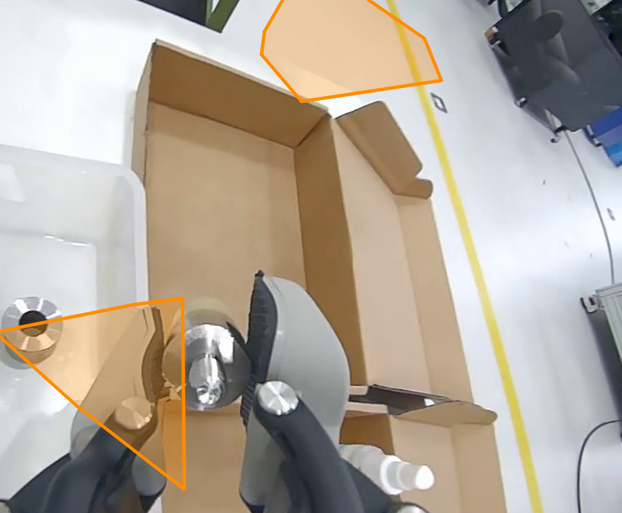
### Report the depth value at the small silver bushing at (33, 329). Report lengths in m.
0.24

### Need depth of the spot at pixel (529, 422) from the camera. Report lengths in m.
1.86

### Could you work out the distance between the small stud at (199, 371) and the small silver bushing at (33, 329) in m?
0.22

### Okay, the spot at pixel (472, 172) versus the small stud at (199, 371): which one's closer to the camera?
small stud at (199, 371)

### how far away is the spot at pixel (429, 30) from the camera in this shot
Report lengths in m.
2.87

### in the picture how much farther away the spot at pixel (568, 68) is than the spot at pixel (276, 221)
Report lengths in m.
2.76

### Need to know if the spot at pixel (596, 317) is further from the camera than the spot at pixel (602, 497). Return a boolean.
true

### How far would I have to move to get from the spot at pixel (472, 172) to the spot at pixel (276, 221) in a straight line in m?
2.17

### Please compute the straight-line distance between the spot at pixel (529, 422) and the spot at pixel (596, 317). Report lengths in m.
1.35

